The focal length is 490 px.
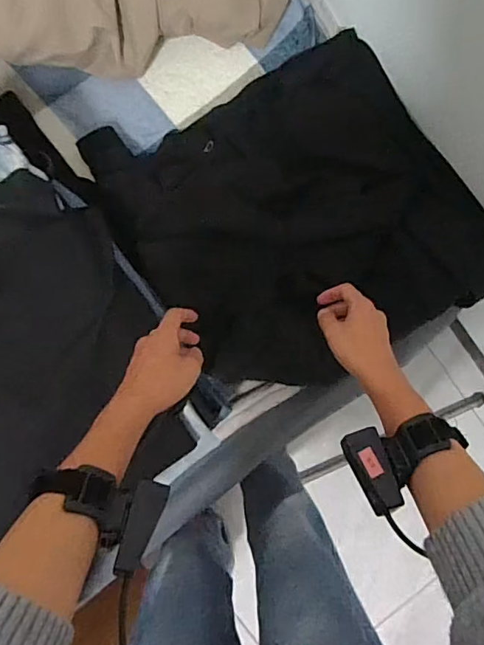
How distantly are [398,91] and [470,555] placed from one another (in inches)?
26.00

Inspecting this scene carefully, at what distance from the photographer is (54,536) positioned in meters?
0.363

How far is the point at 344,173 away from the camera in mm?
755

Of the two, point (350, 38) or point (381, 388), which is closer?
point (381, 388)

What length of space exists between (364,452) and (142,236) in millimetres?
462

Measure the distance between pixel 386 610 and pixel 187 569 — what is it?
79.2cm

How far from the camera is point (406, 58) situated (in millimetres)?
687

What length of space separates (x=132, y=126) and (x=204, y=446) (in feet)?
1.637

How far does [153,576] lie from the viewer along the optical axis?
2.529 ft

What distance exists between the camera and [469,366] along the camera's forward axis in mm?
1237

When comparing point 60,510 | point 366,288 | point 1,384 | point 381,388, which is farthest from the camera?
point 366,288

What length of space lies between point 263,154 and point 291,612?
2.099 feet

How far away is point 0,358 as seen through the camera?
0.608m

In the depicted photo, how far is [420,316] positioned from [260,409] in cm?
28.6

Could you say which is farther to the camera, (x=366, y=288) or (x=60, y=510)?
(x=366, y=288)

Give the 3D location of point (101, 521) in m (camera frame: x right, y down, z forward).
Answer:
(-0.105, 0.150, 0.389)

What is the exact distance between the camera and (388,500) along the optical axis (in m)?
0.412

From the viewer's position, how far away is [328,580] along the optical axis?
667 mm

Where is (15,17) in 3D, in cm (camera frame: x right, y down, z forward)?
(-29.2, -39.7, 62.6)

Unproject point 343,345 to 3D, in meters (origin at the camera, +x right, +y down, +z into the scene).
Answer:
(0.106, 0.023, 0.501)

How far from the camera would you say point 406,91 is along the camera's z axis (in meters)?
0.724

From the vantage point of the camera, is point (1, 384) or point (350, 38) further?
point (350, 38)

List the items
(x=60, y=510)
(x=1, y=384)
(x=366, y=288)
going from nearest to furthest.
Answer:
(x=60, y=510) < (x=1, y=384) < (x=366, y=288)
